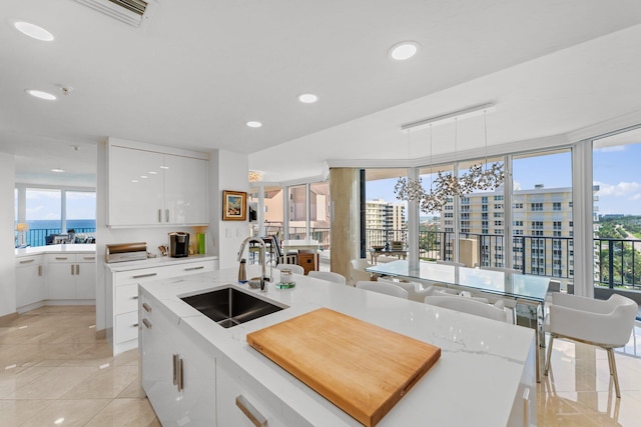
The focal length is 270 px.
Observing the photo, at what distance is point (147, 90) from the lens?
1839mm

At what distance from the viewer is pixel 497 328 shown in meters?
1.21

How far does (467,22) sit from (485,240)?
14.1 ft

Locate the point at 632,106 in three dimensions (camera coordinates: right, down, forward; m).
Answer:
(3.13, -1.07, 2.70)

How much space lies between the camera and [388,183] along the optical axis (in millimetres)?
5770

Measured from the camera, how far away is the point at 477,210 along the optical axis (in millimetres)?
4719

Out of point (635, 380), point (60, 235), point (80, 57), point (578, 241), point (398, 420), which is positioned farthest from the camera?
point (60, 235)

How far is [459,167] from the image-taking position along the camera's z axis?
491 centimetres

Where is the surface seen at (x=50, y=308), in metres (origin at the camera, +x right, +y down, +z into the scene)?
(-3.94, 1.39, 3.93)

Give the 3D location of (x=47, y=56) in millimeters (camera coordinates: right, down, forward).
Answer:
(-1452, -837, 1432)

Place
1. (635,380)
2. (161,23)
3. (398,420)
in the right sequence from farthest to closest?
1. (635,380)
2. (161,23)
3. (398,420)

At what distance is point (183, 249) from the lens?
3.28 metres

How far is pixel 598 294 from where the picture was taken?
3594 mm

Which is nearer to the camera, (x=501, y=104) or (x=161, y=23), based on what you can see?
(x=161, y=23)

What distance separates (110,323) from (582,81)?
5.08m

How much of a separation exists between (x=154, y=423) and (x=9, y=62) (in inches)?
91.9

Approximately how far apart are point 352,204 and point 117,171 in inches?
148

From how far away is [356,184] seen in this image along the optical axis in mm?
5387

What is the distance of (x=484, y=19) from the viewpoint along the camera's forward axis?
1178mm

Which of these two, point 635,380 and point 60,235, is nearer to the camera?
point 635,380

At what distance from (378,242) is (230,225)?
3997mm

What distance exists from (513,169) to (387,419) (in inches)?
193

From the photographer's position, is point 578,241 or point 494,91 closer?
point 494,91
